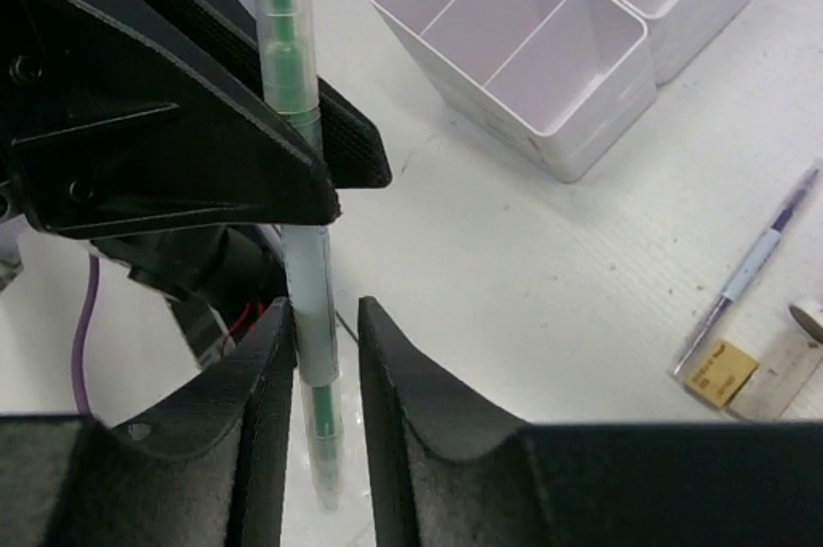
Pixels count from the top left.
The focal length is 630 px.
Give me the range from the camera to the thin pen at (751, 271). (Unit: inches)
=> 14.0 inches
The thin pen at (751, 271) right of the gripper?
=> yep
